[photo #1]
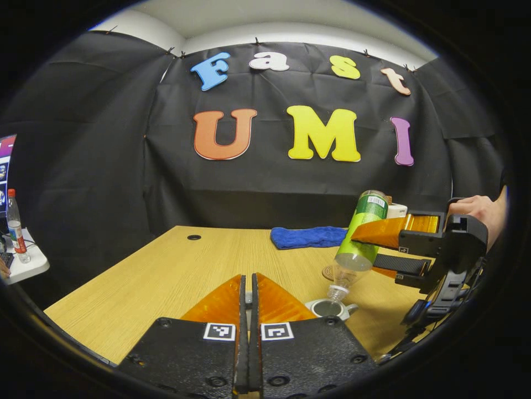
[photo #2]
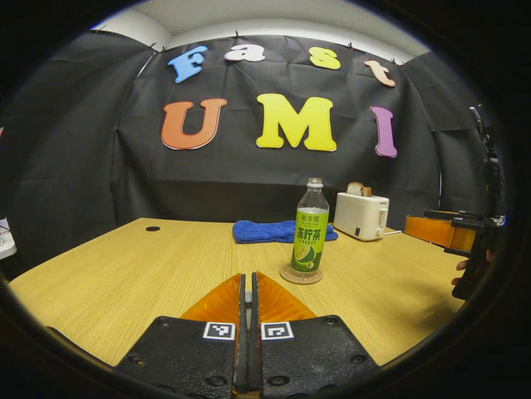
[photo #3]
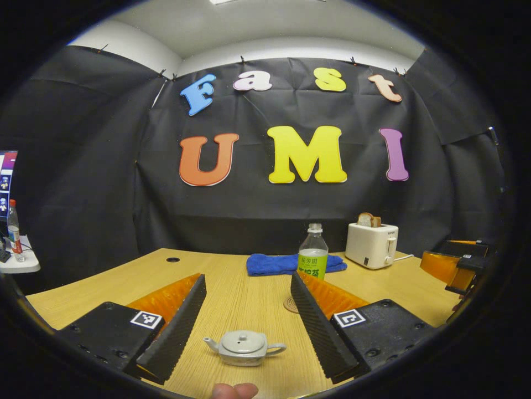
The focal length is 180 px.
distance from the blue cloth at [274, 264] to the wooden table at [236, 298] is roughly 8.7 inches
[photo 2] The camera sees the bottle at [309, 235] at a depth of 11.4 inches.
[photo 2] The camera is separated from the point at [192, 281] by 10.4 inches.
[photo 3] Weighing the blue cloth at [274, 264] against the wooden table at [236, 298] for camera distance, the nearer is the wooden table.
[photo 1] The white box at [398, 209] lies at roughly 19.7 inches from the camera.
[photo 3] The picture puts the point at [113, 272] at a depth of 13.5 inches.
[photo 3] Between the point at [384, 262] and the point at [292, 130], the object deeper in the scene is the point at [292, 130].
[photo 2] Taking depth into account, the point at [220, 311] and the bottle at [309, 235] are 9.0 inches apart.
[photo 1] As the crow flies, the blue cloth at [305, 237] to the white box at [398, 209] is 14.4 inches.
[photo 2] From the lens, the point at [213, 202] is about 26.9 inches away.
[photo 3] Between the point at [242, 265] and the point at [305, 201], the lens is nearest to the point at [242, 265].
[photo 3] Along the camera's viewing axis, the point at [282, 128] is 29.7 inches out.
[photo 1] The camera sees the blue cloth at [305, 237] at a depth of 23.4 inches.
